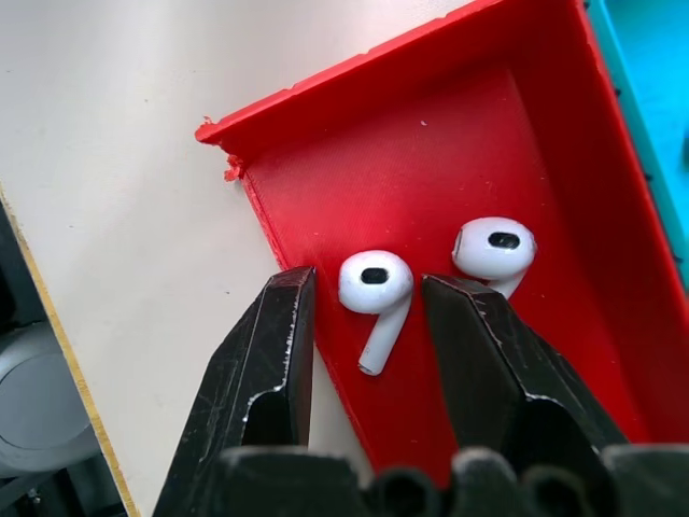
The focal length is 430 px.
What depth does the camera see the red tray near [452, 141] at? 0.102 metres
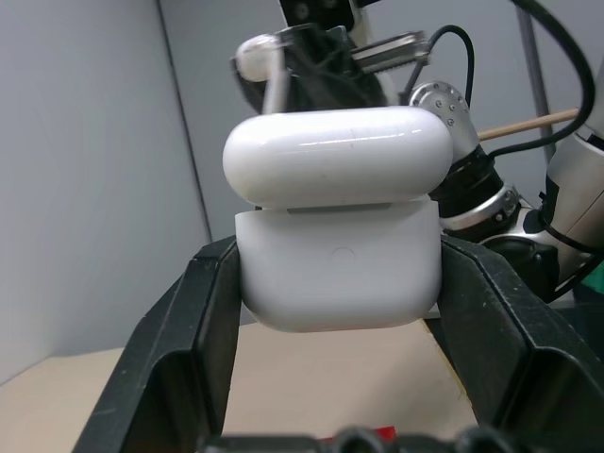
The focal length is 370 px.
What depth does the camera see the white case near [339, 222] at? 0.088 metres
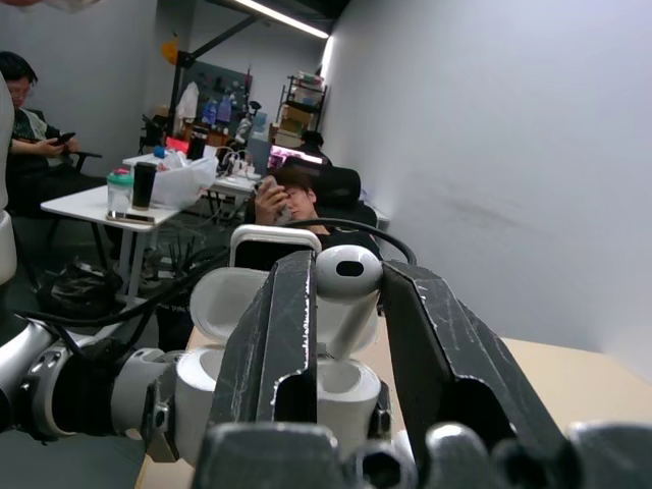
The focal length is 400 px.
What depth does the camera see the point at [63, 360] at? 0.257 metres
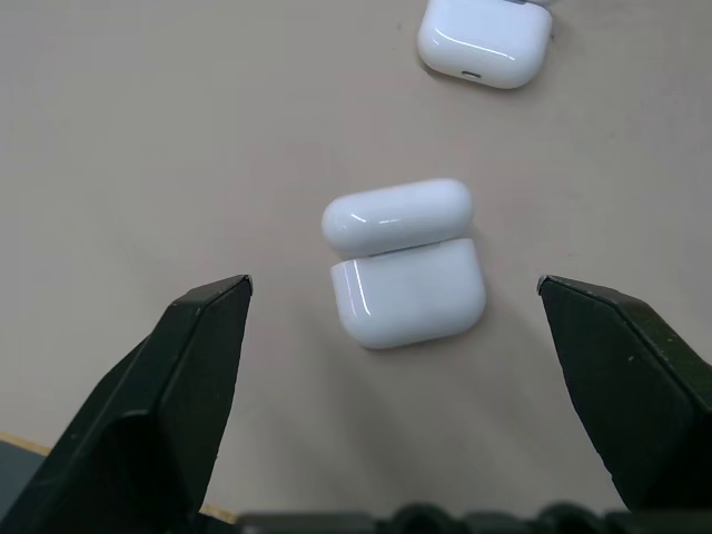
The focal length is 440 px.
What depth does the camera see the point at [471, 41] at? 0.162 metres
